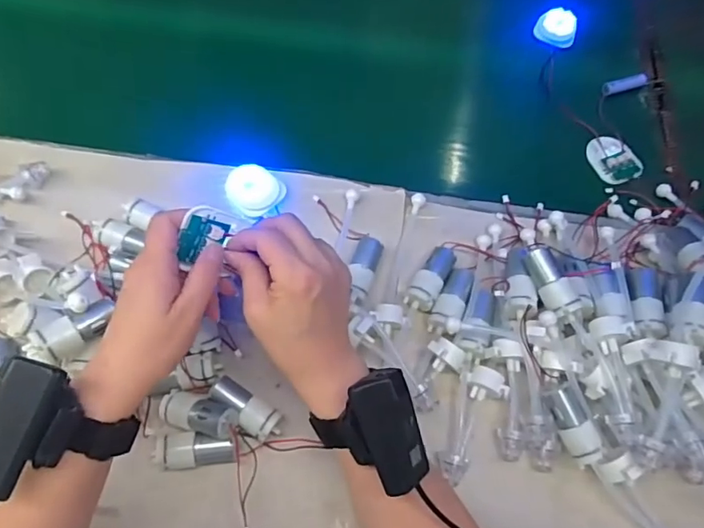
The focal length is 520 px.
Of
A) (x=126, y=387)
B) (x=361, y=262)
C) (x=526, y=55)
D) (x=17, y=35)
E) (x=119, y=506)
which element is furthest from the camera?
(x=17, y=35)

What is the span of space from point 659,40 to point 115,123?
0.989 meters

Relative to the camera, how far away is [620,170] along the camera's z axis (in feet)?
1.804

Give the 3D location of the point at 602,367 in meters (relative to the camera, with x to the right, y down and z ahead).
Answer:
(0.195, 0.081, 0.403)

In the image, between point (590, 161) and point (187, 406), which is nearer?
point (187, 406)

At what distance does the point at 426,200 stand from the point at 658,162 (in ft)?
0.875

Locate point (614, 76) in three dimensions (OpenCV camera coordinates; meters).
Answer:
(0.318, -0.227, 0.628)

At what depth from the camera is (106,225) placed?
1.524 ft

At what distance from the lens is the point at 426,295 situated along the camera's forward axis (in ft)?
1.484

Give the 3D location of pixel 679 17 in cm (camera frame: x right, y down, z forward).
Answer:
(42.0, -31.6, 66.4)

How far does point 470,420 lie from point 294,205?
0.835 feet

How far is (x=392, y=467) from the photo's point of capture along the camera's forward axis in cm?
30.6

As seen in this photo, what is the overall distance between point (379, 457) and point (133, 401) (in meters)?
0.153

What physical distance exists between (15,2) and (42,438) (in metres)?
0.962

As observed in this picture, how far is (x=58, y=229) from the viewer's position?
0.480m

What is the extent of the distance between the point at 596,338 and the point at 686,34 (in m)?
0.472

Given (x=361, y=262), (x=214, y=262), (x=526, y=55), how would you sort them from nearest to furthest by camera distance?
(x=214, y=262) → (x=361, y=262) → (x=526, y=55)

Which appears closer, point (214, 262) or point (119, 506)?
point (214, 262)

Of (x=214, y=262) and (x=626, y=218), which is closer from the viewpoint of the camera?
(x=214, y=262)

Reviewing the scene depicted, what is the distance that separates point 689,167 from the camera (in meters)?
0.562

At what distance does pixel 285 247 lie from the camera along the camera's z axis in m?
0.333

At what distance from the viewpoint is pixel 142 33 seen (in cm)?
100.7

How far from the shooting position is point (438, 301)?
459mm
